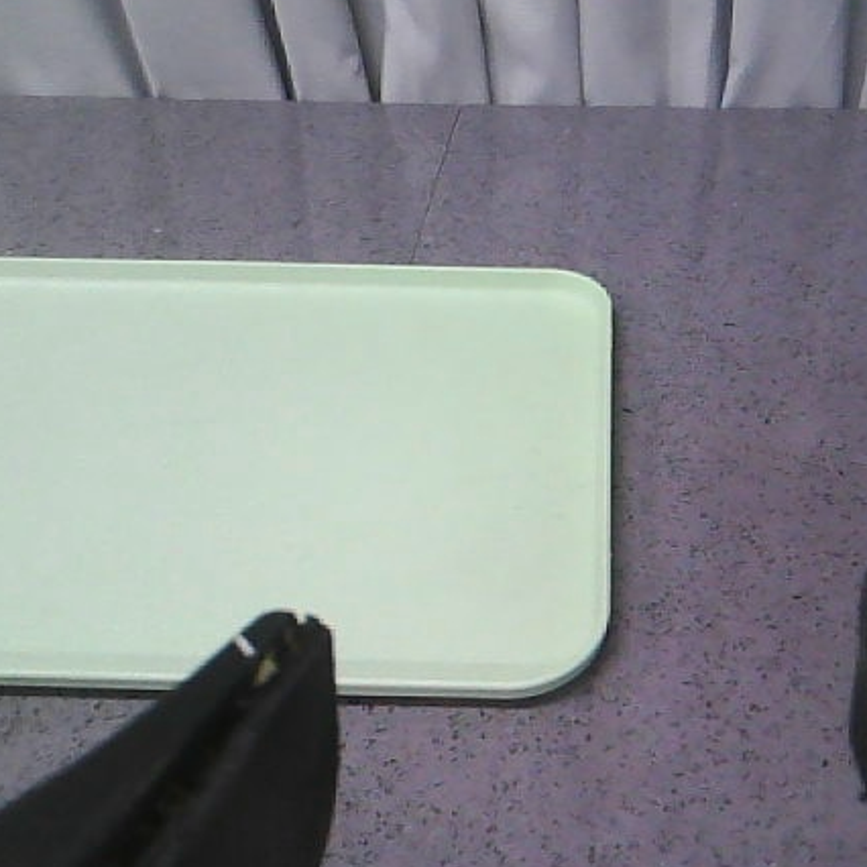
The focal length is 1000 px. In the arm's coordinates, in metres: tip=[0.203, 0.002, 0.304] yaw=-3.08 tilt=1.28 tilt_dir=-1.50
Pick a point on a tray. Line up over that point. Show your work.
Tray: pixel (178, 448)
Where the gripper would land: below the picture
Error right in the picture ≈ -0.179 m
Error up in the picture ≈ 0.259 m
Picture right, in the arm's axes = (cos(yaw), sin(yaw)) = (cos(-3.08), sin(-3.08)) = (-0.998, -0.062)
Picture up, in the arm's axes = (-sin(yaw), cos(yaw)) = (0.062, -0.998)
Move = error right * picture right + error up * picture up = -0.179 * (-0.998, -0.062) + 0.259 * (0.062, -0.998) = (0.195, -0.247) m
Target = tip + move = (0.203, 0.002) + (0.195, -0.247) = (0.398, -0.245) m
Distance to move = sqrt(0.195^2 + (-0.247)^2) = 0.315 m
Lined up to begin with (within 0.02 m)? 0.315 >= 0.02, so no
